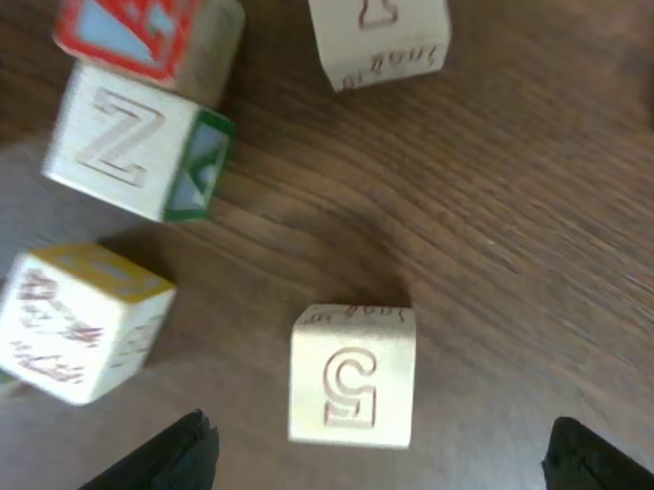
Comparing how far the point at x=648, y=454 and the point at x=180, y=102 are from the camera, the nearer is the point at x=180, y=102.
Comparing how far the point at x=586, y=444 and the point at x=392, y=183 are from the camera, the nearer is the point at x=586, y=444.
Comparing how far the point at x=303, y=126 and the point at x=183, y=111 are from the camera, the nearer is the point at x=183, y=111.
The camera sees the point at x=100, y=451 at a depth of 169 millimetres.
